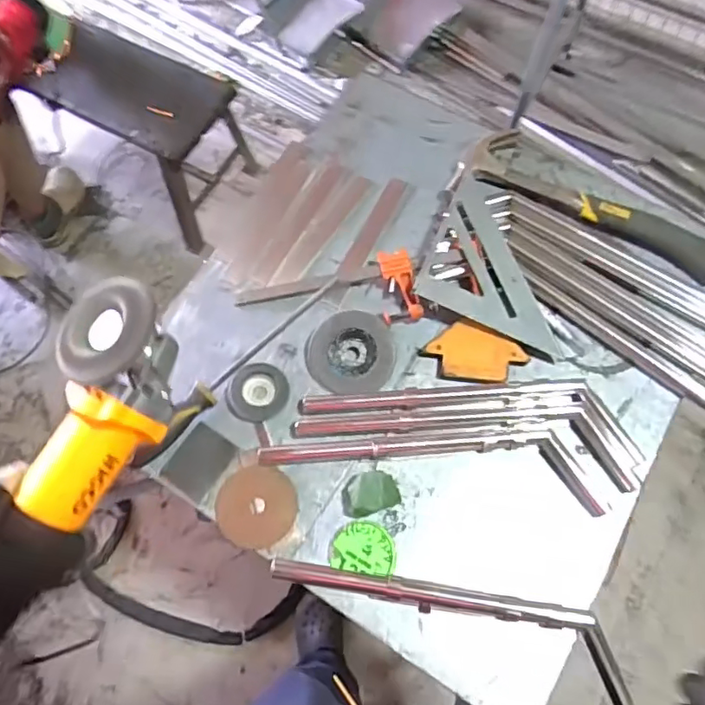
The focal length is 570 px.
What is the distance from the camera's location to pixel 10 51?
1.221 metres

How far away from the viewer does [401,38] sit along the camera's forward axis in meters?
2.025

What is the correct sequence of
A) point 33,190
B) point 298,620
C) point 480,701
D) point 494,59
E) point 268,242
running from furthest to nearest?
point 494,59 > point 33,190 > point 298,620 > point 268,242 > point 480,701

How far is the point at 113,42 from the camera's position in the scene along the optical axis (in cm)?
146.4

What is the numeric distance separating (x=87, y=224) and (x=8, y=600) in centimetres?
162.0

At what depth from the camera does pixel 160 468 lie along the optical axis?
609 millimetres

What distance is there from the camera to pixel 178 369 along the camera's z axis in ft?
2.155

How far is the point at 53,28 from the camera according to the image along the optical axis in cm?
145.8

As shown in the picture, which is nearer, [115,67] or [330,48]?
[115,67]

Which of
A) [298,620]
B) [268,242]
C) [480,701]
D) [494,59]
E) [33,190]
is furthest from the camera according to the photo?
[494,59]

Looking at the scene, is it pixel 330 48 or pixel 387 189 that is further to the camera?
pixel 330 48

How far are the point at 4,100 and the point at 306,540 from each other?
1.461 meters

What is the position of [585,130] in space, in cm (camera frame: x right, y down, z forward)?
(79.8, -76.0, 194.4)

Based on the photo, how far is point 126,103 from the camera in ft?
4.780

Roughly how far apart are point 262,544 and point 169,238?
56.86 inches

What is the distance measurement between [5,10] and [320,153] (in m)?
0.995

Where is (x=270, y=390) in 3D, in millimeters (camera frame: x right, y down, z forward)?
(-92, 42, 641)

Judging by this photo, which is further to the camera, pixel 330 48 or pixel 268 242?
pixel 330 48

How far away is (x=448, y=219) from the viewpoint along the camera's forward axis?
2.170 feet

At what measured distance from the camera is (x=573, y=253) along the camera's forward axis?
0.693m

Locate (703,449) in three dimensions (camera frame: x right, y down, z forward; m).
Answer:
(0.914, 0.251, 1.479)

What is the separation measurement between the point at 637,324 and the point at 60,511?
0.624m

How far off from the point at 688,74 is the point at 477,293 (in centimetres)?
194.5
